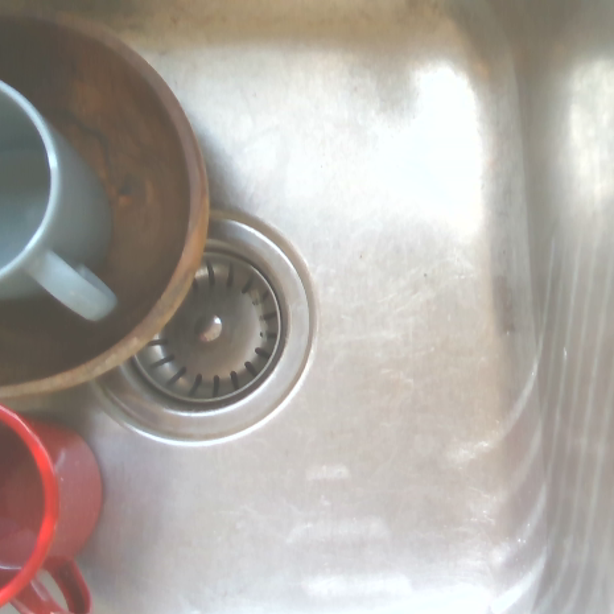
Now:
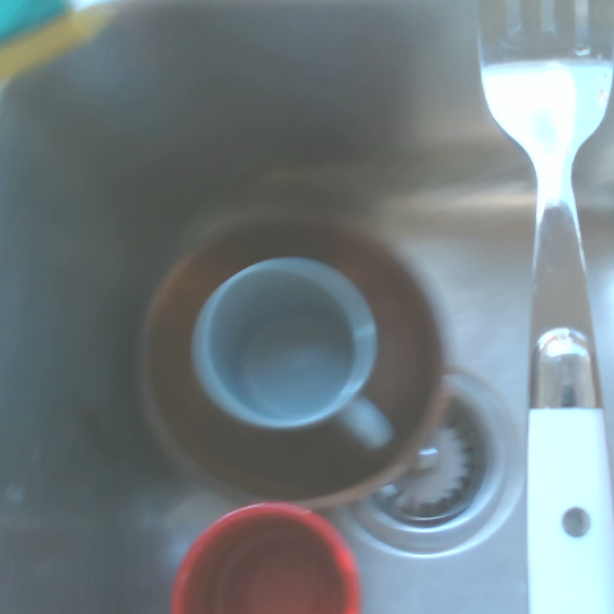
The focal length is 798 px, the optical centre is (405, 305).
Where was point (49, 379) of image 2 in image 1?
out of view
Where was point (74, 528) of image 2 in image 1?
out of view
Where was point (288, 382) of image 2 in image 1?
[9, 241]
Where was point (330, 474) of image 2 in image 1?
[58, 353]
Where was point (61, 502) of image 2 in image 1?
out of view
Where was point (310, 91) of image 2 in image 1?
out of view
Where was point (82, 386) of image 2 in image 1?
out of view
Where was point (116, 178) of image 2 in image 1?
out of view
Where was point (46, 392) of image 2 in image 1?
out of view
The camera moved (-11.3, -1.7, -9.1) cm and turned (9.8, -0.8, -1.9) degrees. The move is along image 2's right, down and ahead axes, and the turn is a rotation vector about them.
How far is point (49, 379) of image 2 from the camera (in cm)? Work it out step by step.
In image 1: out of view, so can't triangulate
Estimated depth: about 40.7 cm
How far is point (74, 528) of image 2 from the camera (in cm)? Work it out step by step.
In image 1: out of view, so can't triangulate
Estimated depth: about 42.3 cm
